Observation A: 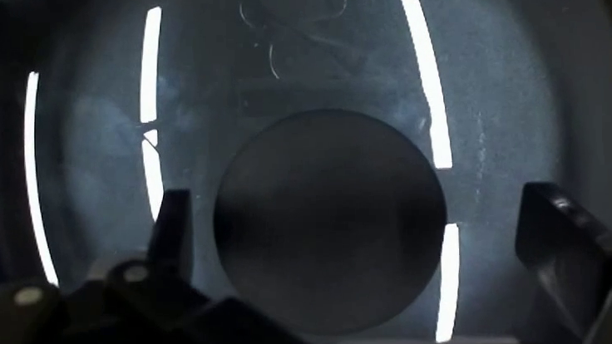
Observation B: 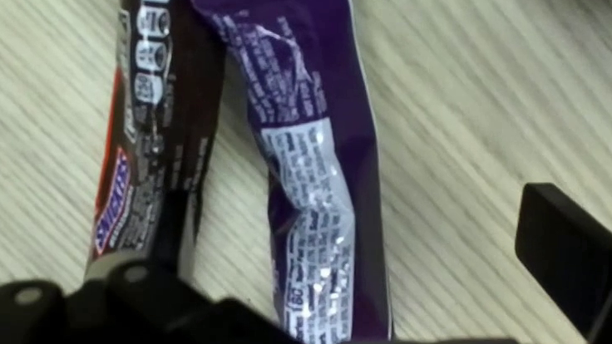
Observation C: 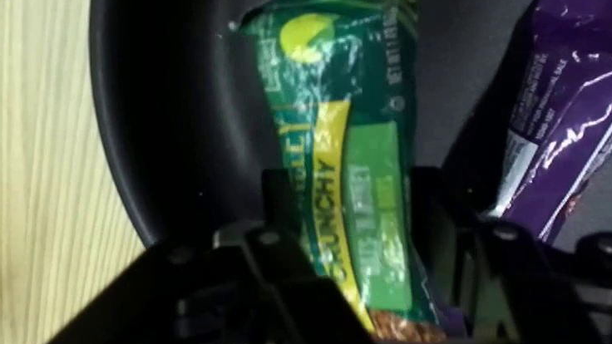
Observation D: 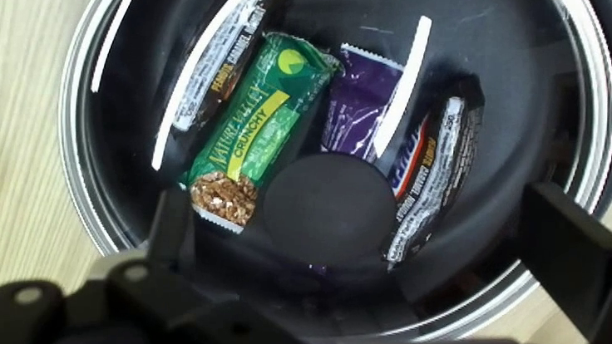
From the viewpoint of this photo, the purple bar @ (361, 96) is 337 mm away.
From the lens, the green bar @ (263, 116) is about 345 mm away.
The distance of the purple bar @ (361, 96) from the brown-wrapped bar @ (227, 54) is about 77 mm.
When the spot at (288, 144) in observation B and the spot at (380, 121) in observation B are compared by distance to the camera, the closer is the spot at (288, 144) in observation B.
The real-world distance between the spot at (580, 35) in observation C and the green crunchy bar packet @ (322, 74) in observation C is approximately 100 mm.
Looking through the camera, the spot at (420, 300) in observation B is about 206 mm away.
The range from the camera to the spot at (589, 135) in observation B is 190 mm.
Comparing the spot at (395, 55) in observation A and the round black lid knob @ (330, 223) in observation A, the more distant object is the spot at (395, 55) in observation A.
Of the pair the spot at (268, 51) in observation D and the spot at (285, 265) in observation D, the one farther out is the spot at (285, 265) in observation D.
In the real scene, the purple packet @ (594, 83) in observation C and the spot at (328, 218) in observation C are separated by 98 mm, point to point.
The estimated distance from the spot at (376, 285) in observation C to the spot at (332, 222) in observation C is 20 mm.
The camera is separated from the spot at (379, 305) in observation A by 152 mm.
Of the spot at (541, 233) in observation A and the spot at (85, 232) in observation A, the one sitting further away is the spot at (85, 232) in observation A.
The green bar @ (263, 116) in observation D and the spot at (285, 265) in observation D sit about 120 mm from each other.
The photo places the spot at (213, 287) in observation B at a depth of 204 mm.
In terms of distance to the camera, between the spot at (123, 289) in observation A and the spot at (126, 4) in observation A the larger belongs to the spot at (126, 4) in observation A.
